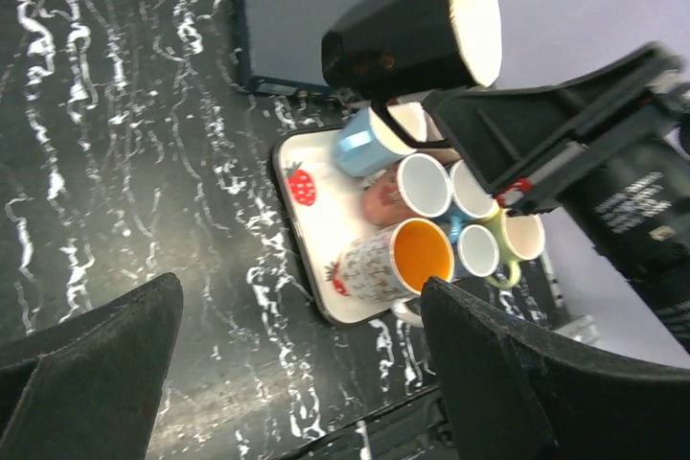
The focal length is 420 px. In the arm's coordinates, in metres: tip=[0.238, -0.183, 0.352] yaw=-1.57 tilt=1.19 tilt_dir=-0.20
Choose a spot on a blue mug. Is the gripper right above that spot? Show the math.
Blue mug: pixel (473, 208)
Going straight down, the gripper lands at: (164, 324)
Error right in the picture ≈ 0.357 m
Error up in the picture ≈ 0.150 m
Picture right, in the arm's axes = (cos(yaw), sin(yaw)) = (cos(-1.57), sin(-1.57)) = (0.001, -1.000)
Picture up, in the arm's axes = (-sin(yaw), cos(yaw)) = (1.000, 0.001)
Move = error right × picture right + error up × picture up = 0.357 × (0.001, -1.000) + 0.150 × (1.000, 0.001) = (0.150, -0.357) m
New position = tip + move = (0.238, -0.183) + (0.150, -0.357) = (0.388, -0.540) m
Distance to move = √(0.150² + (-0.357)²) = 0.387 m
Lined up (within 0.02 m)? 0.387 ≥ 0.02, so no
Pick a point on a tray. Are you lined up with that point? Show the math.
Tray: pixel (330, 224)
Going straight down, the gripper lands at: (164, 324)
Error right in the picture ≈ 0.200 m
Error up in the picture ≈ 0.135 m
Picture right, in the arm's axes = (cos(yaw), sin(yaw)) = (cos(-1.57), sin(-1.57)) = (0.001, -1.000)
Picture up, in the arm's axes = (-sin(yaw), cos(yaw)) = (1.000, 0.001)
Move = error right × picture right + error up × picture up = 0.200 × (0.001, -1.000) + 0.135 × (1.000, 0.001) = (0.135, -0.200) m
New position = tip + move = (0.238, -0.183) + (0.135, -0.200) = (0.373, -0.383) m
Distance to move = √(0.135² + (-0.200)²) = 0.241 m
Lined up (within 0.02 m)? 0.241 ≥ 0.02, so no
